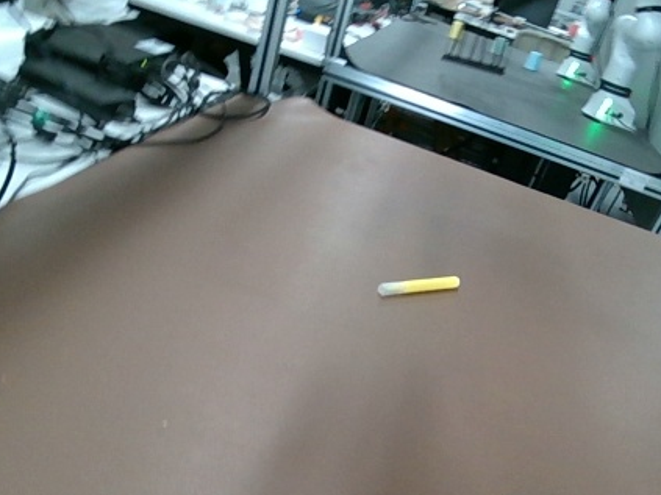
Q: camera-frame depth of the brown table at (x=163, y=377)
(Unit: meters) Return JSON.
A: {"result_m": 0.537}
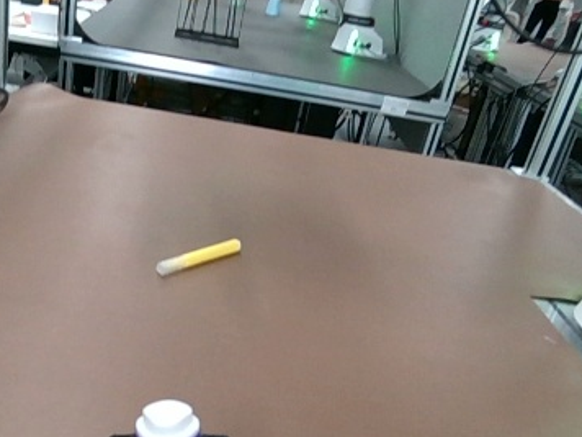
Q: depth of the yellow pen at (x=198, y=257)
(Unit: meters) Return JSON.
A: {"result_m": 0.786}
